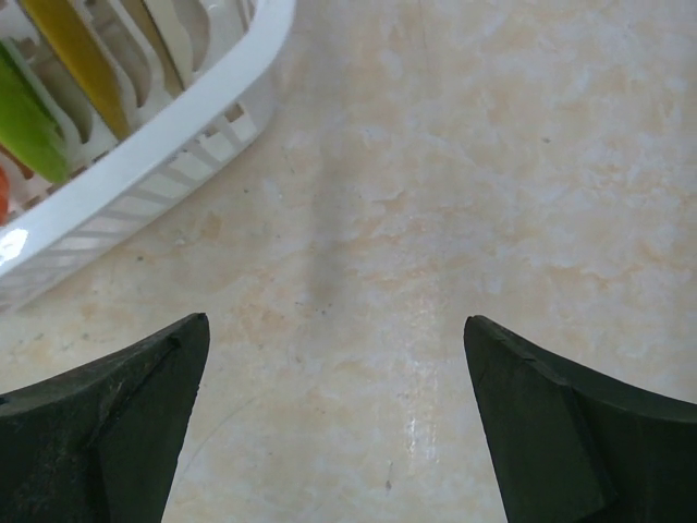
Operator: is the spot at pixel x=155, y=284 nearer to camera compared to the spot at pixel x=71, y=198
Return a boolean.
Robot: false
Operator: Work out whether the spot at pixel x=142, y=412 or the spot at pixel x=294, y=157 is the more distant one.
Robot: spot at pixel x=294, y=157
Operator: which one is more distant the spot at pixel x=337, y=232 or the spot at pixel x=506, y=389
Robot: spot at pixel x=337, y=232
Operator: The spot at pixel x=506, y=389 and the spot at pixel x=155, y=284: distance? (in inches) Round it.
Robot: 11
